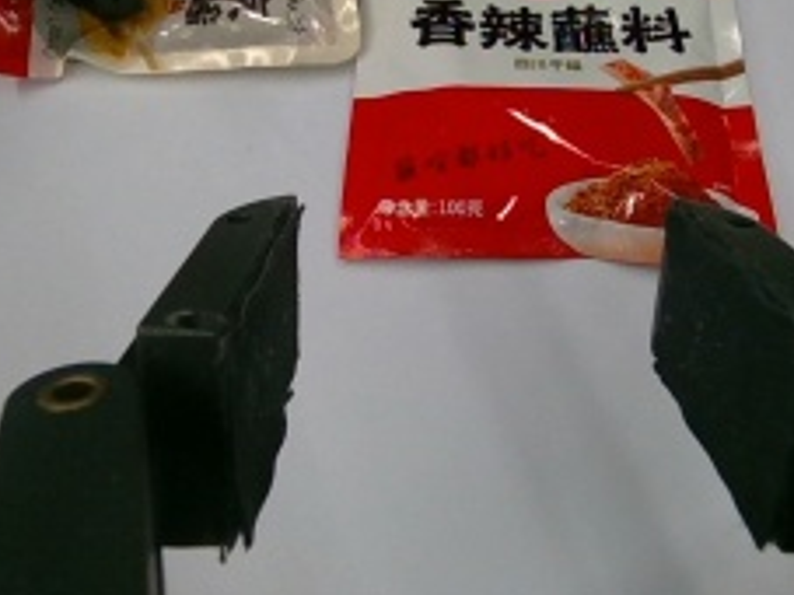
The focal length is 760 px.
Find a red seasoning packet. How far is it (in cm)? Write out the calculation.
Pixel: (550, 96)
Opposite edges: (365, 42), (739, 42)
Apparent size = 739 - 365 = 374 px
Actual size ≈ 15.2 cm
Distance = focal length × actual size / apparent size = 760 × 15.2 / 374 = 30.9 cm
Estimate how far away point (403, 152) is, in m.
0.28
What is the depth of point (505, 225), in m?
0.27
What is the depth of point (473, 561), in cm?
23.4
